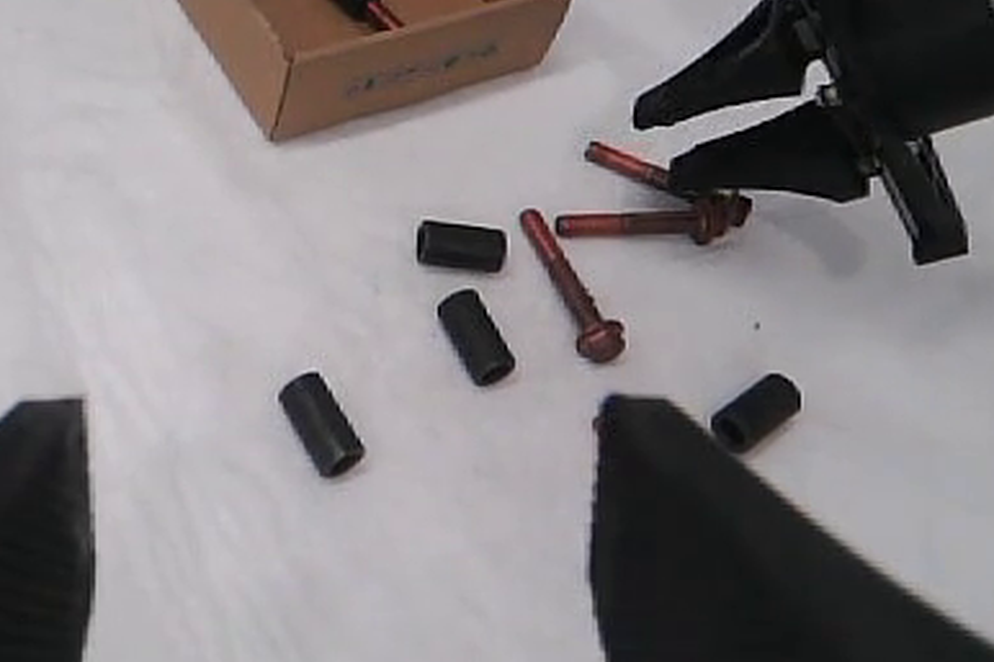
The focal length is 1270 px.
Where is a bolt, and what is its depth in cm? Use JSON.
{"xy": [598, 343], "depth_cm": 48.1}
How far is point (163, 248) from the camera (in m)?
0.482
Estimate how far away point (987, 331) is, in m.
0.538
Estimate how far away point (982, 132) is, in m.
0.618
